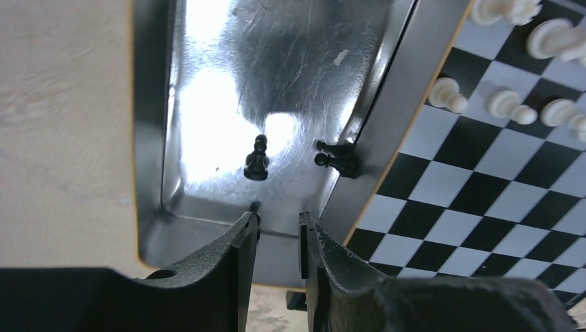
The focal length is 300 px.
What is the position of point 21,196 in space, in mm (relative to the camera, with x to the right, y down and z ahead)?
(-187, 18, 199)

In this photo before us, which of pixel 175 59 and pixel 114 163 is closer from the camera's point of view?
pixel 175 59

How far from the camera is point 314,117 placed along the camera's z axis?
0.18 metres

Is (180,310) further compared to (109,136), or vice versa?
(109,136)

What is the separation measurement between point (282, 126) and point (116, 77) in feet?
0.31

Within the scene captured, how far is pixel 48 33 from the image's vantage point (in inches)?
5.79

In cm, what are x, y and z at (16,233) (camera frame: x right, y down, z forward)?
(-20.6, 4.7, 21.6)

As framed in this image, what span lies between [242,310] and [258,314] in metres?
0.21

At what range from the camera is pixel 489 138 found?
178 mm

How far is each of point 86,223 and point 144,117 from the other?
0.427 feet

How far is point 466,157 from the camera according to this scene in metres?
0.18

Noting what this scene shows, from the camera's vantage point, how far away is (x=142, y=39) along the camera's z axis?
11.5 centimetres

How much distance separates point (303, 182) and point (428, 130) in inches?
3.33

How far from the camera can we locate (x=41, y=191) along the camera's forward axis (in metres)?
0.20

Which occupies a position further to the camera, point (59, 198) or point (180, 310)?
point (59, 198)

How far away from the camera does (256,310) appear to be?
288 millimetres

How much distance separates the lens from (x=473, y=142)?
179mm
